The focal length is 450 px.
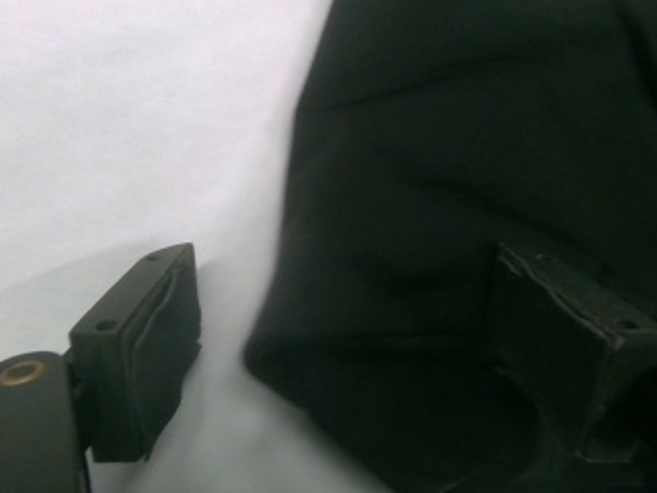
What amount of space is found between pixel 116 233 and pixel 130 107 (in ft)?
0.120

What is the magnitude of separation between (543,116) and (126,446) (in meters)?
0.168

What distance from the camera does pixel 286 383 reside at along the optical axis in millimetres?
88

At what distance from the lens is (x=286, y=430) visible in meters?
0.086

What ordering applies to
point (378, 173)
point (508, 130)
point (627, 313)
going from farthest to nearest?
point (508, 130) → point (378, 173) → point (627, 313)

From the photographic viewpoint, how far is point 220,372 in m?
0.097

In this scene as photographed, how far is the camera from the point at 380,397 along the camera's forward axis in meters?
0.093

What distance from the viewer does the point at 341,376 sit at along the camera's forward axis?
0.091 metres

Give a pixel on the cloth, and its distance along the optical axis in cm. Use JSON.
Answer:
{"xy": [481, 155], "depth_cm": 14.1}

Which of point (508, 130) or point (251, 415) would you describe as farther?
point (508, 130)

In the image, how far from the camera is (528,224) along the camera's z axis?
141mm

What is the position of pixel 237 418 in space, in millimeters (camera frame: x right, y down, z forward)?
(-21, 39, 100)

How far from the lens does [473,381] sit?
9.8 cm

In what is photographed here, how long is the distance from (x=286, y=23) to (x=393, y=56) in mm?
36

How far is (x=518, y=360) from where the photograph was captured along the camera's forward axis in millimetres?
92

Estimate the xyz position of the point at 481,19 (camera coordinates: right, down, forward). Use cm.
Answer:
(5.6, -8.4, 16.8)

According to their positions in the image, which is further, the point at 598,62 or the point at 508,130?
the point at 598,62

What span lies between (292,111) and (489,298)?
73mm
